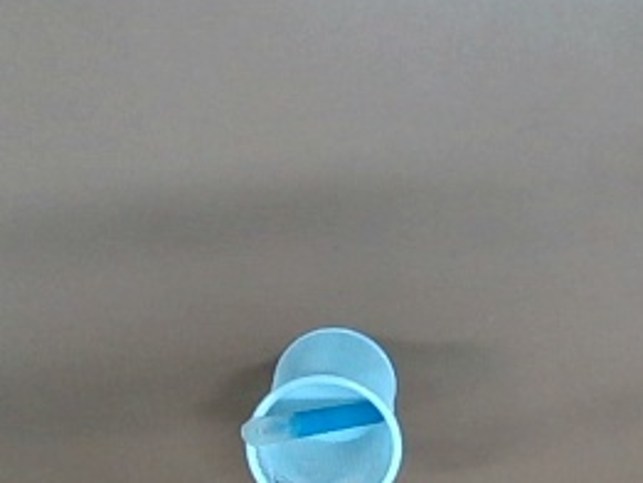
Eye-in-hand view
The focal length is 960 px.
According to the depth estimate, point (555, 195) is 61.0 centimetres from the camera.
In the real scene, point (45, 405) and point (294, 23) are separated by 30.6 centimetres, point to point.
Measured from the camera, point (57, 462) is 67.0 centimetres away.
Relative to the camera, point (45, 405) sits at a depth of 66.2 centimetres.
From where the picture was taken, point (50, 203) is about 63.3 centimetres away.
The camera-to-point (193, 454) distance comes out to 66.2 centimetres.
